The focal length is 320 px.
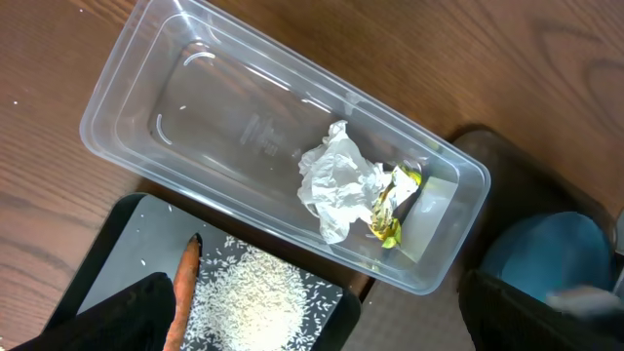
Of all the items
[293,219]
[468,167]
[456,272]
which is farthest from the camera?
[456,272]

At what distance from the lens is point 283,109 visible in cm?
33.6

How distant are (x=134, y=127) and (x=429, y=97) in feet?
1.033

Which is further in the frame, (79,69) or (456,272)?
(456,272)

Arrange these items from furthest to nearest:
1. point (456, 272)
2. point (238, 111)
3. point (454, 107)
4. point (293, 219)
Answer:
point (456, 272), point (454, 107), point (293, 219), point (238, 111)

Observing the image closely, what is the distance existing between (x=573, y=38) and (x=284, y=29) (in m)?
0.368

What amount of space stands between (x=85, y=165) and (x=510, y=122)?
0.483 m

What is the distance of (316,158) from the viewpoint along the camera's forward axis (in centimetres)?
31.7

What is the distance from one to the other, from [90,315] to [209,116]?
279 mm

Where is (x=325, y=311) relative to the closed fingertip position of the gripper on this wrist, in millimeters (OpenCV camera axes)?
(14, 127, 280)

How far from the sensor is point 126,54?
0.218m

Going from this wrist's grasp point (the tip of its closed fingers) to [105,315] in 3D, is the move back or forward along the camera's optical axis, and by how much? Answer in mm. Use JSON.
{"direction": "back", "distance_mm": 28}

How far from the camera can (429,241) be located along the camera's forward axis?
0.317 metres

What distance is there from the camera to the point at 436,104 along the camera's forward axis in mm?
373

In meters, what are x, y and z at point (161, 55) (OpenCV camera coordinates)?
(-0.134, -0.106, 0.276)

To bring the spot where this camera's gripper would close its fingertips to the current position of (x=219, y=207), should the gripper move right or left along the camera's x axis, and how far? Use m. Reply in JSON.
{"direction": "left", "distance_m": 0.074}

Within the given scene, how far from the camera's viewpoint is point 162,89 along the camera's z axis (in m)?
0.311

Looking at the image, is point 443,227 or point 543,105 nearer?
point 443,227

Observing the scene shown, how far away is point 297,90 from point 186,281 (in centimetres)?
22.8

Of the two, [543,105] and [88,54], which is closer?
[88,54]

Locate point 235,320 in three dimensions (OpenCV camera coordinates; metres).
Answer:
(-0.089, 0.162, 0.354)

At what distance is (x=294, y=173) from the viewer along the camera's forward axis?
34.7 centimetres

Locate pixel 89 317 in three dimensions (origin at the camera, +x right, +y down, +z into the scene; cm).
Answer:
(-4.7, 2.9, 6.5)

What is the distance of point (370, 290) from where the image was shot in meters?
0.385

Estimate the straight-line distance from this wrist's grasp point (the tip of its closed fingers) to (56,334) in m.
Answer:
0.060

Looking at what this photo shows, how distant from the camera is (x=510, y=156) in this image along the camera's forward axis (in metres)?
0.398

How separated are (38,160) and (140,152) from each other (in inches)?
5.09
